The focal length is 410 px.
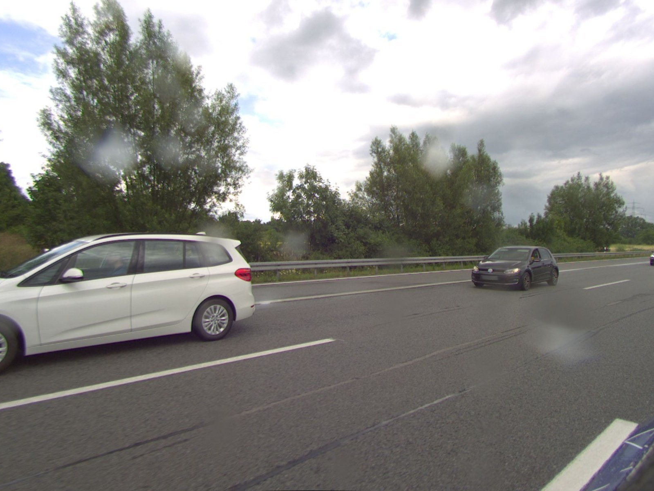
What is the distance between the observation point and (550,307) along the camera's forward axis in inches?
379

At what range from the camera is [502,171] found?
31.6 metres

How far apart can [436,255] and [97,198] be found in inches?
857

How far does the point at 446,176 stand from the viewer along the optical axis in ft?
90.5

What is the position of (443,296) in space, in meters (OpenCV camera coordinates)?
(3.27, 1.38, 11.54)

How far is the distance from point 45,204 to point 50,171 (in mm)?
11792

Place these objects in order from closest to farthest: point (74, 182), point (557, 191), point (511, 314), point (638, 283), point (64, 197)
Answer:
point (511, 314) → point (74, 182) → point (64, 197) → point (638, 283) → point (557, 191)

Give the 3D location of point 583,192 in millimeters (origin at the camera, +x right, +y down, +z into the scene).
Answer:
(34654, -6953, 56048)

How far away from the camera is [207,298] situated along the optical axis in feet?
19.9

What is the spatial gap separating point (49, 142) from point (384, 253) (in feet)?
55.1

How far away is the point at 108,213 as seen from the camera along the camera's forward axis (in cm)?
1396

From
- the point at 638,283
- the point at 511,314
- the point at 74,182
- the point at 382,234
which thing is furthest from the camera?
the point at 382,234

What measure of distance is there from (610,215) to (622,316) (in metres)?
51.2

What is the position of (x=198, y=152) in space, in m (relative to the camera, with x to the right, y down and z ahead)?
(-5.11, -3.55, 15.83)

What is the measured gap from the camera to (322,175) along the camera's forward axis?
77.5 ft

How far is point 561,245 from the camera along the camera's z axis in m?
43.4

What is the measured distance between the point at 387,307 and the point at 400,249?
50.7 ft

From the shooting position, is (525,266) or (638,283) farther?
(638,283)

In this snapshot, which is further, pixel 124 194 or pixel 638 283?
pixel 638 283

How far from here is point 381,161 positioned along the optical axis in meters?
29.0

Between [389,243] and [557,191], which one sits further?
[557,191]

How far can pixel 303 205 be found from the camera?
23.0 m

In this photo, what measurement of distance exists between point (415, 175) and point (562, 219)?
2925cm
